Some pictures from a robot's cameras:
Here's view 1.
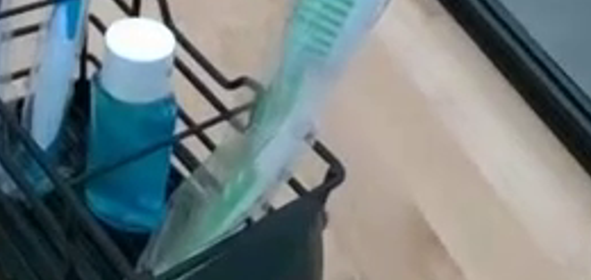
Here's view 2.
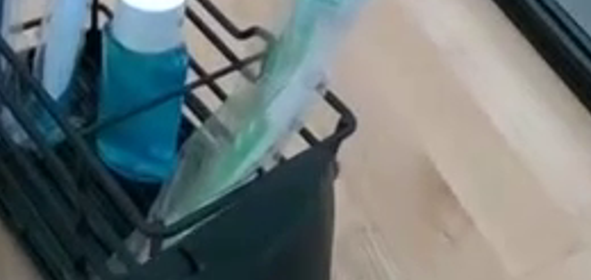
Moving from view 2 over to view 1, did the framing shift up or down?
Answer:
up
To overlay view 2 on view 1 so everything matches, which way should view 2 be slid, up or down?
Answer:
down
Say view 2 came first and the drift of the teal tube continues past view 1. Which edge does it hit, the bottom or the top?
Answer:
the bottom
